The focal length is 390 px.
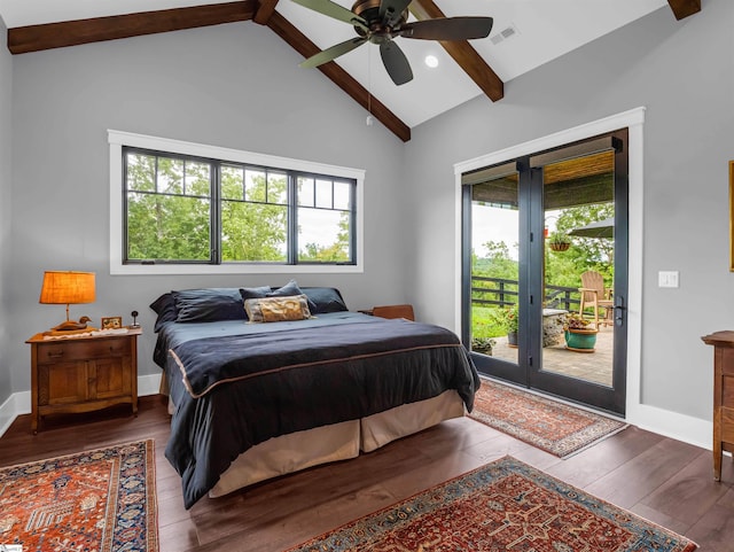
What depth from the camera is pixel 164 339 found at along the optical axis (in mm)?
3137

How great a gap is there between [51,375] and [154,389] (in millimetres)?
1000

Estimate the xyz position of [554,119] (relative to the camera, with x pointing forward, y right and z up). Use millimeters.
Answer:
(3604, 1752, 1457)

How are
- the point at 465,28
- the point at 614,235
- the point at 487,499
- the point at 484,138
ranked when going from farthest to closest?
the point at 484,138 → the point at 614,235 → the point at 465,28 → the point at 487,499

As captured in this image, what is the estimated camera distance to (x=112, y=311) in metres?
3.57

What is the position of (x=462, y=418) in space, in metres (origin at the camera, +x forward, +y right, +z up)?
(3.10, 0.77, -1.14)

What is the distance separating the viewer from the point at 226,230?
420cm

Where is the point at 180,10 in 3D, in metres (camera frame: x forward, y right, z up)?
(3.65, -1.76, 2.51)

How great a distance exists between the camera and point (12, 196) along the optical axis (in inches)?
125

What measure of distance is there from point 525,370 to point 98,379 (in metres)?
3.80

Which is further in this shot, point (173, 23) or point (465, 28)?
point (173, 23)

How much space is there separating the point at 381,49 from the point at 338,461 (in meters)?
2.84

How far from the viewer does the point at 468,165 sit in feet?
14.7

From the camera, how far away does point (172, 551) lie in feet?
5.39

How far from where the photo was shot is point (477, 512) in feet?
6.26

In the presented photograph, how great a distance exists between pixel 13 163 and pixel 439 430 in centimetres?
404

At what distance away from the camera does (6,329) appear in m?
3.12

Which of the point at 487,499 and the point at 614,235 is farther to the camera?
the point at 614,235

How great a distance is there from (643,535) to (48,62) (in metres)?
5.20

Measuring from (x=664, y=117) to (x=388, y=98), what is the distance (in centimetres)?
308

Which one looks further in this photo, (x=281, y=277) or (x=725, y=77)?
(x=281, y=277)

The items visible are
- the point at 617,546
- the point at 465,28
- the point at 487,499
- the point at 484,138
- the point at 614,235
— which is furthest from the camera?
the point at 484,138

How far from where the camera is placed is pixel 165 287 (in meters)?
3.82
